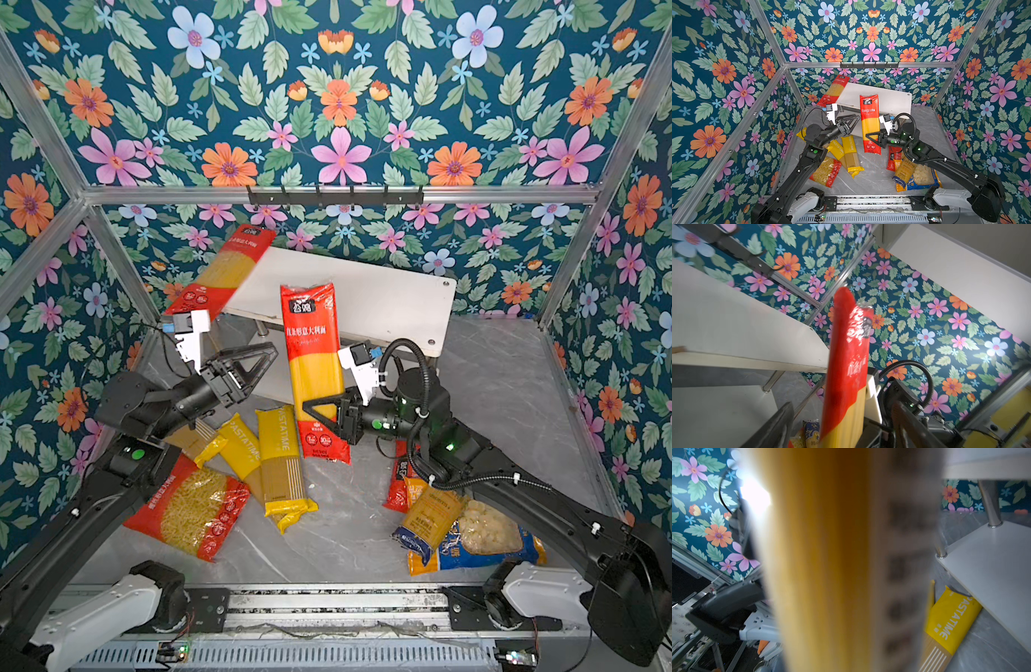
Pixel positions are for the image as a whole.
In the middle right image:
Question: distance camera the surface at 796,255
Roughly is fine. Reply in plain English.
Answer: Roughly 0.53 m from the viewpoint.

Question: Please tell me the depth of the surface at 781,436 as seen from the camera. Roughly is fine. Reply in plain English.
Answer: Around 0.08 m.

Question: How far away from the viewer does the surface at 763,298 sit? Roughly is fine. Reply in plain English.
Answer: Estimated at 0.56 m.

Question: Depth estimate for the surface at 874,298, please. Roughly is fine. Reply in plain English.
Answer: The depth is 0.79 m.

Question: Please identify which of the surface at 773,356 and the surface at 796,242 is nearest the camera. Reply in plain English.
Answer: The surface at 773,356, it seems.

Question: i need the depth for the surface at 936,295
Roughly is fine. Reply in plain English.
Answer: Approximately 0.69 m.

